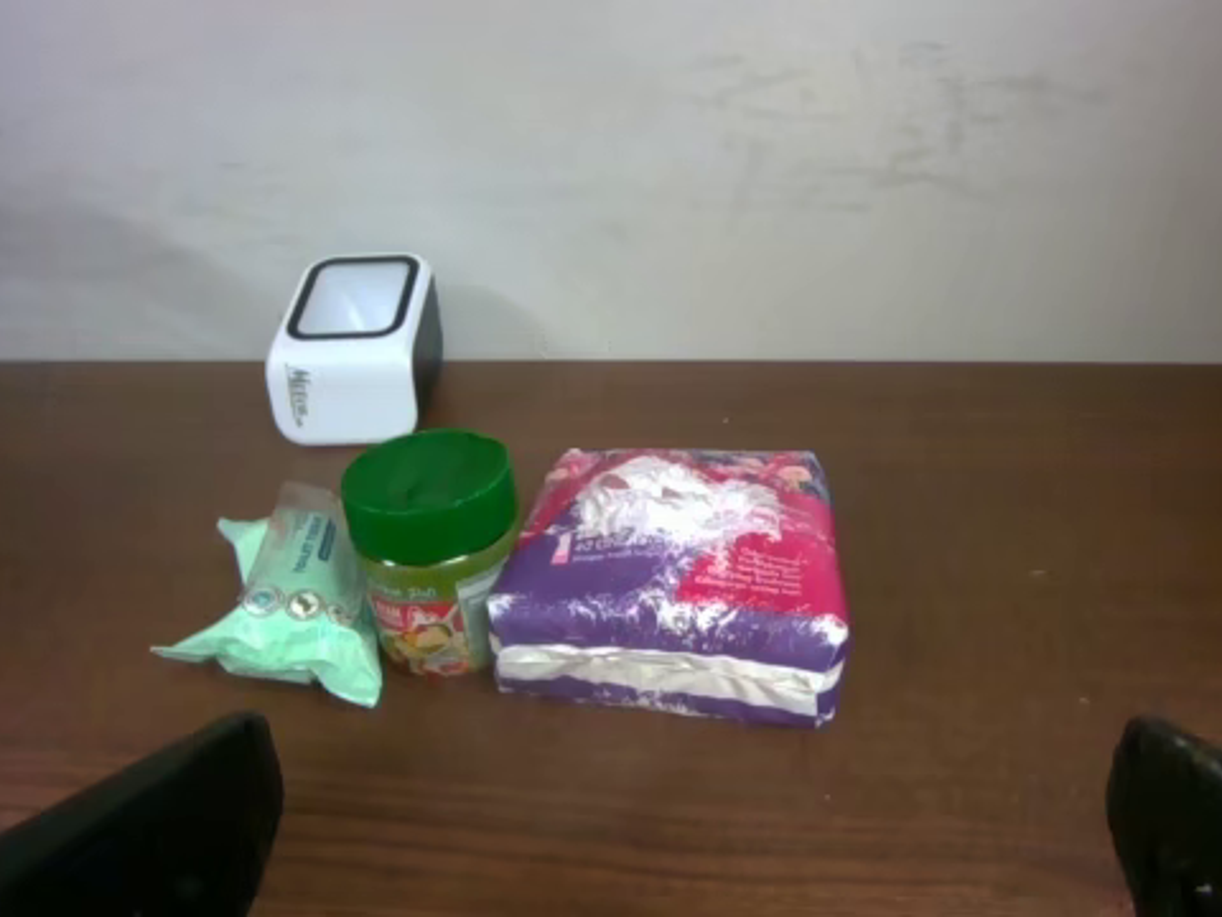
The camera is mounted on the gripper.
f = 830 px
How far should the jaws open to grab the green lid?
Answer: ~61 millimetres.
